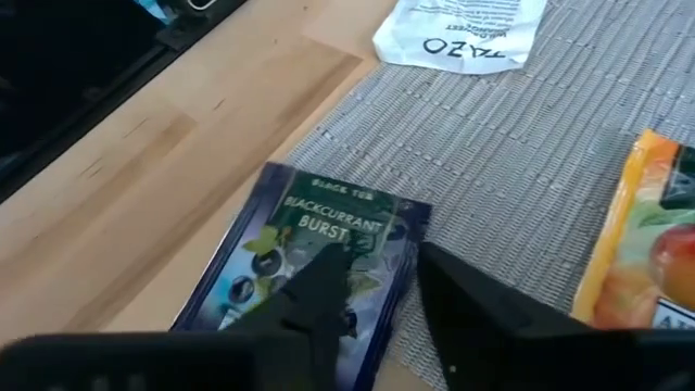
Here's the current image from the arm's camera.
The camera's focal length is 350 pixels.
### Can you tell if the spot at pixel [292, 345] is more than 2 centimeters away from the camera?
yes

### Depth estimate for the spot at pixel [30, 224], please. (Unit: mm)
128 millimeters, roughly.

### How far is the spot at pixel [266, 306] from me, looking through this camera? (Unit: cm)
I'd estimate 6.6 centimeters.

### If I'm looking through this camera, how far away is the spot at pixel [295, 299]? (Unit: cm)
Depth: 6.9 centimeters.

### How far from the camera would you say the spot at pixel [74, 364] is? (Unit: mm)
That's 35 millimeters.

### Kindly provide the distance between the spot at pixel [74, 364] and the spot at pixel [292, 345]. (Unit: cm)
roughly 2.3 centimeters

